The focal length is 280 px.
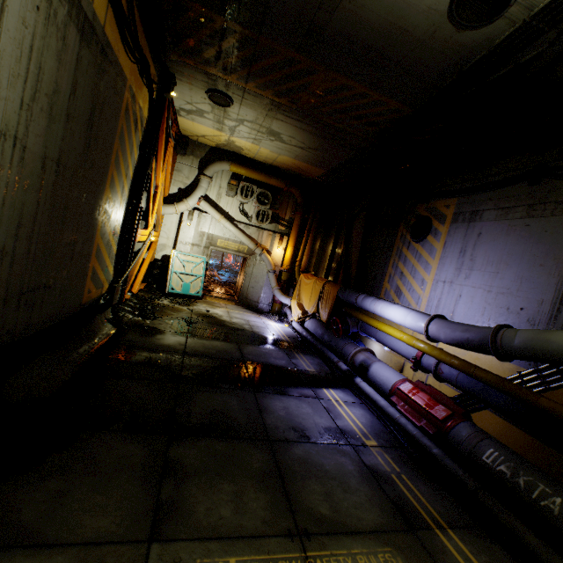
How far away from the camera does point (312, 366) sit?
8.29 meters

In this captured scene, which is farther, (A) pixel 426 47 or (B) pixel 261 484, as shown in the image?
(A) pixel 426 47

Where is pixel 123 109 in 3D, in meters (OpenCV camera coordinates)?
(-3.05, -3.33, 5.45)

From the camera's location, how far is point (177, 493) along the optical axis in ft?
10.3

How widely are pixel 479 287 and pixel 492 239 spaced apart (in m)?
1.12

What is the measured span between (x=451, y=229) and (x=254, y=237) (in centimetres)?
886

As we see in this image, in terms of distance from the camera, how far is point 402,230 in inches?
373

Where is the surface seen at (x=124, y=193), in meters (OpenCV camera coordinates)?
(-3.71, -2.09, 6.65)

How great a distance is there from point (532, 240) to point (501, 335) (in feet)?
7.94

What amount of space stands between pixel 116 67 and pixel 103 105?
2.49 ft

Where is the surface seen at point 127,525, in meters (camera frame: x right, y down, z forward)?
(-1.46, 2.32, 2.67)

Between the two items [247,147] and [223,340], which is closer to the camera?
[223,340]

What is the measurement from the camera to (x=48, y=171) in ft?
11.6

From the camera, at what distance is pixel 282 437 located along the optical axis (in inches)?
181

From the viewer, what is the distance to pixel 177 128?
1099cm

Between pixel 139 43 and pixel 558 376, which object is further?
pixel 139 43

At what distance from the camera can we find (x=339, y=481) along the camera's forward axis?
155 inches

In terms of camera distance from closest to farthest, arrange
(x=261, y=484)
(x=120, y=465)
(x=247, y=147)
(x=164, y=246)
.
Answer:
1. (x=120, y=465)
2. (x=261, y=484)
3. (x=247, y=147)
4. (x=164, y=246)

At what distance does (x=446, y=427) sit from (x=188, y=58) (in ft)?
33.2

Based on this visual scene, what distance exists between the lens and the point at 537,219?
5.65 m

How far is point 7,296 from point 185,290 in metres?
9.57

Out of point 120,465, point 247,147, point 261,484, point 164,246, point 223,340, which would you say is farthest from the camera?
point 164,246

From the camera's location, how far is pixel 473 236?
6906 mm
